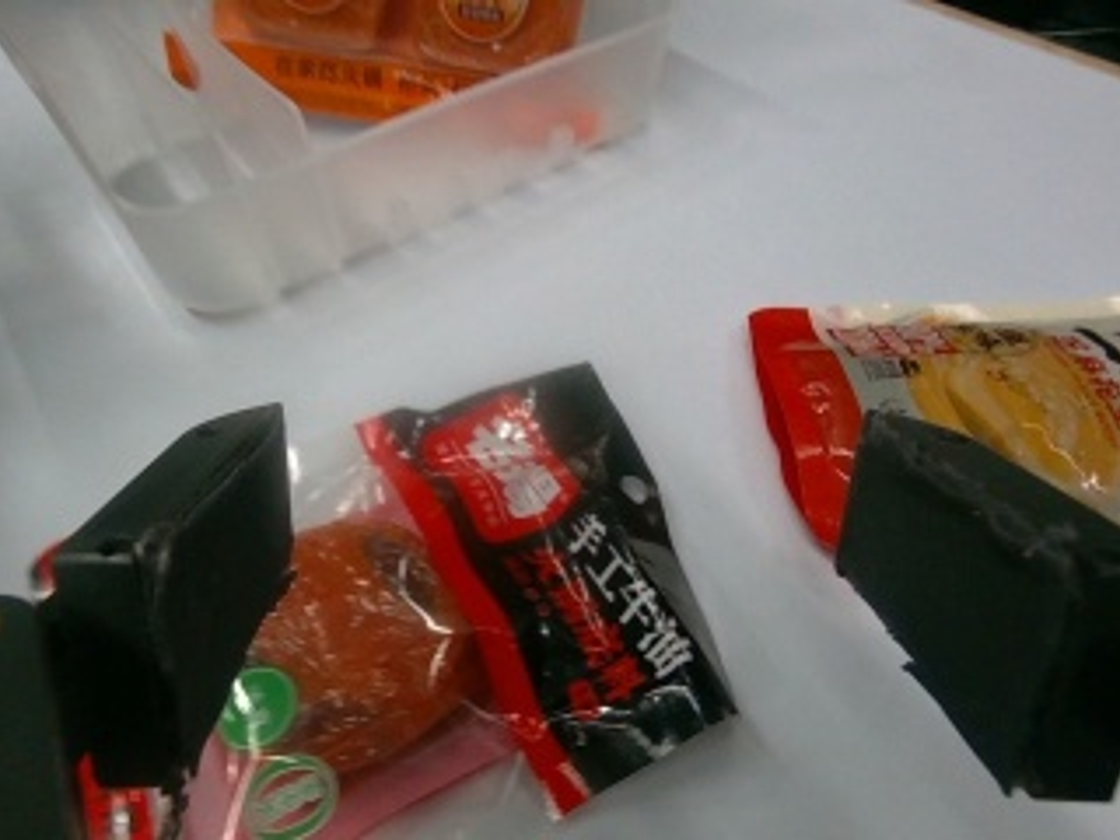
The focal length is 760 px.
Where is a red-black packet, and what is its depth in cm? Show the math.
Location: (512, 467)
Edge pixels: (475, 396), (661, 757)
Size in the image = √((661 - 475)² + (757 - 396)²) = 406 px
Real size ≈ 10.4 cm
Depth = focal length · real size / size in the image = 760 · 10.4 / 406 = 19.5 cm
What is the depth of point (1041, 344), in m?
0.22
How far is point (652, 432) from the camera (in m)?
0.23
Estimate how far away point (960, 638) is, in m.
0.08
